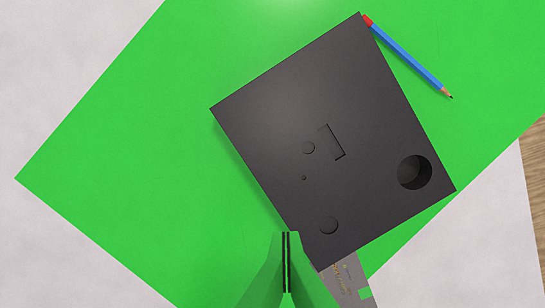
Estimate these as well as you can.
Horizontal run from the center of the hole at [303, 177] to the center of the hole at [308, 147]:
2.9 cm
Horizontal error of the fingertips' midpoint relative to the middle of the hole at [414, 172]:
13.1 cm
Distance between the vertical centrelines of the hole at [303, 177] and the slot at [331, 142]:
4.1 cm
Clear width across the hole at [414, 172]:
3.4 cm
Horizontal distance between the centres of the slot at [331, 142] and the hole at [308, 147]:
2.2 cm
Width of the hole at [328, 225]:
1.9 cm
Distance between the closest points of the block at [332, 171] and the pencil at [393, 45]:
1.0 cm
